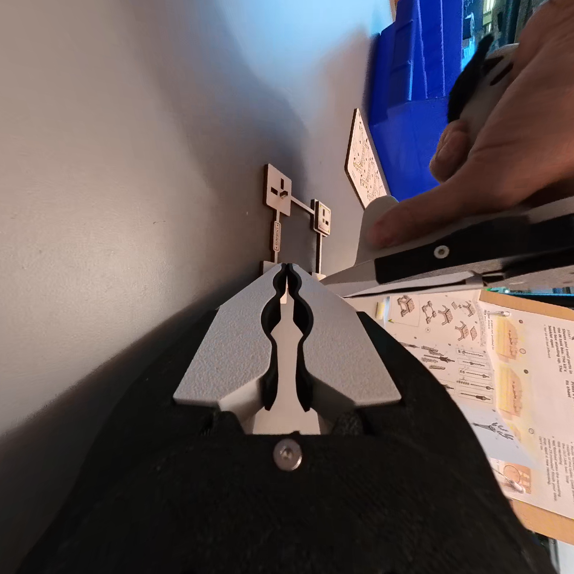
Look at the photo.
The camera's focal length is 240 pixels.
nearer of the spot at pixel (557, 217) and the spot at pixel (284, 387) ... spot at pixel (557, 217)
camera depth of the spot at pixel (87, 171) (mm) ... 76
more distant of the spot at pixel (538, 336) / the spot at pixel (189, 312) ... spot at pixel (538, 336)
